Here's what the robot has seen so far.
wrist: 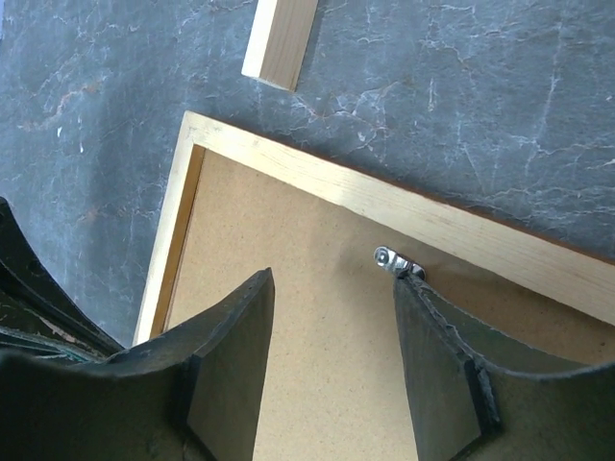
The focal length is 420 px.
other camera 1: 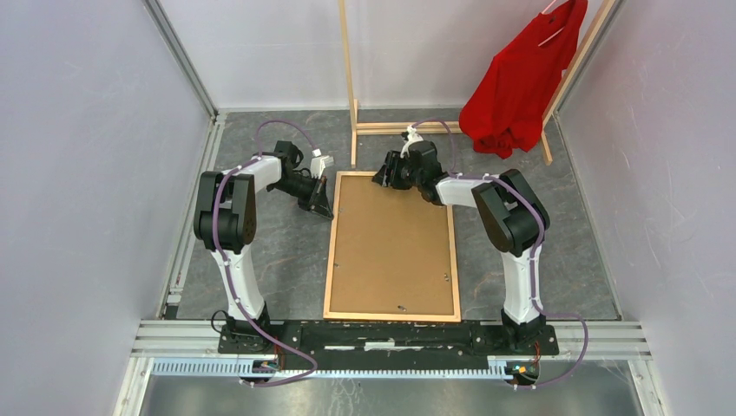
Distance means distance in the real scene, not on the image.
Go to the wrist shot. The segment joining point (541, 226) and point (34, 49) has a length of 19 in.
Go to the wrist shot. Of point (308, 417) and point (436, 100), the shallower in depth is point (436, 100).
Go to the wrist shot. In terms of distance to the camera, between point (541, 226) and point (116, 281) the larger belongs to point (116, 281).
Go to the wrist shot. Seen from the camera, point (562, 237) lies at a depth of 5 in.
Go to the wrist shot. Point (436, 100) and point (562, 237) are 3 in apart.
